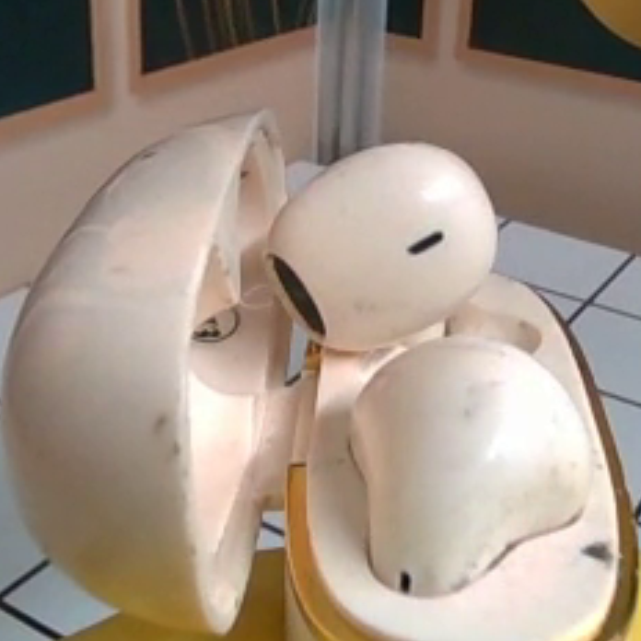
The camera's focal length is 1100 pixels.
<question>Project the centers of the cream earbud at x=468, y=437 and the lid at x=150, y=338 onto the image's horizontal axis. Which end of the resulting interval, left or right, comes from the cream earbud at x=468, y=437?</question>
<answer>right</answer>
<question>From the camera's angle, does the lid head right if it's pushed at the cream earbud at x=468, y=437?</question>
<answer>yes</answer>
